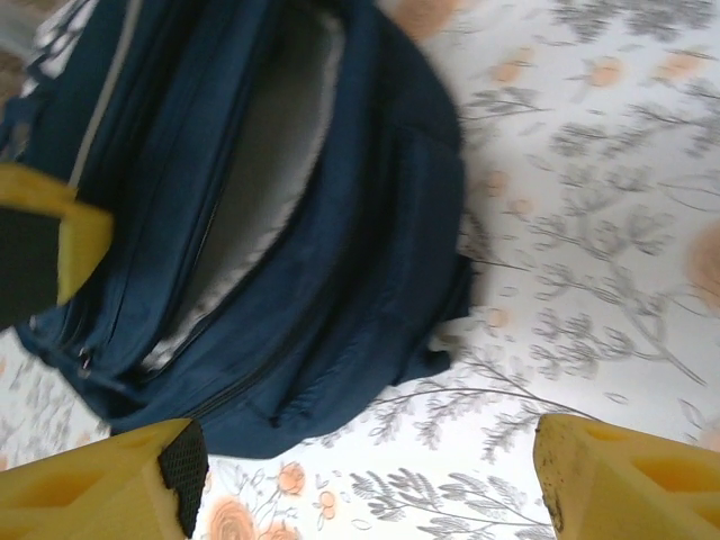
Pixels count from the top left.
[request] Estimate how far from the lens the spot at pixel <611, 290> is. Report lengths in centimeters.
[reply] ~18.2 centimeters
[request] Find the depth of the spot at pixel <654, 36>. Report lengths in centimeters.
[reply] ~19.4 centimeters
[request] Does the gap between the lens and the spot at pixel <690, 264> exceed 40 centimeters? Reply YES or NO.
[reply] NO
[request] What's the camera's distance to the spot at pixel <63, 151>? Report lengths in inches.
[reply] ~8.6 inches
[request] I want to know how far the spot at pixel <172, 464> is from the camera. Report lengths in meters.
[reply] ~0.080 meters
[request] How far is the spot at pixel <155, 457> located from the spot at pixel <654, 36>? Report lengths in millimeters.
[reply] ~246 millimeters
